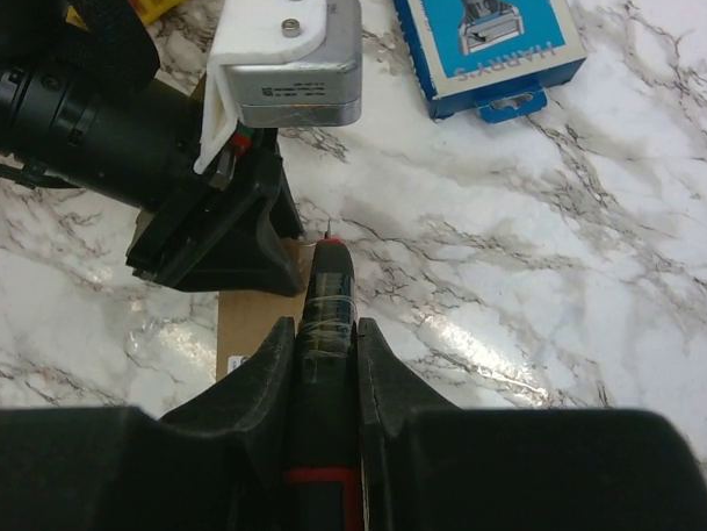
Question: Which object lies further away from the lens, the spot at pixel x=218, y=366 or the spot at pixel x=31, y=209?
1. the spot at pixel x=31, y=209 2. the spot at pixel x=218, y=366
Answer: 1. the spot at pixel x=31, y=209

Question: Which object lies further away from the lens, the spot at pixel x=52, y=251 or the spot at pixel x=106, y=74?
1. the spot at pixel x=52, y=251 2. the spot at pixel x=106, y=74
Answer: 1. the spot at pixel x=52, y=251

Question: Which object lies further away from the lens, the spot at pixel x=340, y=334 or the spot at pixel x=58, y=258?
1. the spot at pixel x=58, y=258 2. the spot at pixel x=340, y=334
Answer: 1. the spot at pixel x=58, y=258

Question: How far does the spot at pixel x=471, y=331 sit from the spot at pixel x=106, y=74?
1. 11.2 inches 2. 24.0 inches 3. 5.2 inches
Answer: 1. 11.2 inches

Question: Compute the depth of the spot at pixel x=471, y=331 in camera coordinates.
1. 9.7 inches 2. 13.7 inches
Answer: 2. 13.7 inches

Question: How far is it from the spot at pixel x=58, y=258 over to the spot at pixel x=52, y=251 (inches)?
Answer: 0.3 inches

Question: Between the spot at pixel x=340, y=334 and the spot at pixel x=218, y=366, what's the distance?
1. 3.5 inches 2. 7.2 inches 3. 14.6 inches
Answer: 2. 7.2 inches

